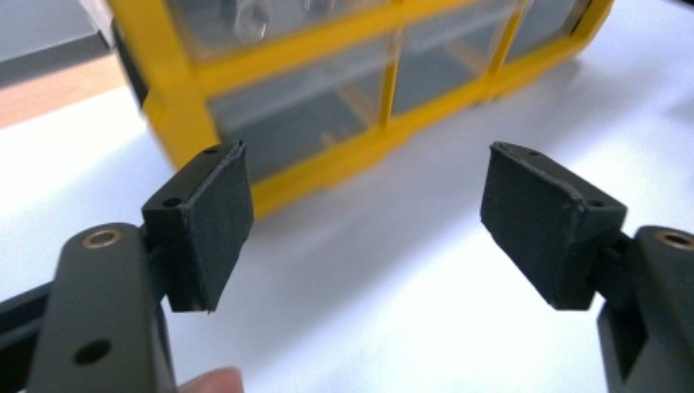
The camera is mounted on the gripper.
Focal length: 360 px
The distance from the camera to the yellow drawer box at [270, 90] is 7 inches.
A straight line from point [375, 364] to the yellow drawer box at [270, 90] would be 6 inches long.
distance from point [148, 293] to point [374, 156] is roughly 9 inches
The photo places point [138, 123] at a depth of 12 inches.
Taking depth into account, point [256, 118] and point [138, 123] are 7 inches apart.
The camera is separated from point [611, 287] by 3 inches.
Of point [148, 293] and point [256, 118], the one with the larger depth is point [256, 118].
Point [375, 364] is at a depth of 8 inches.
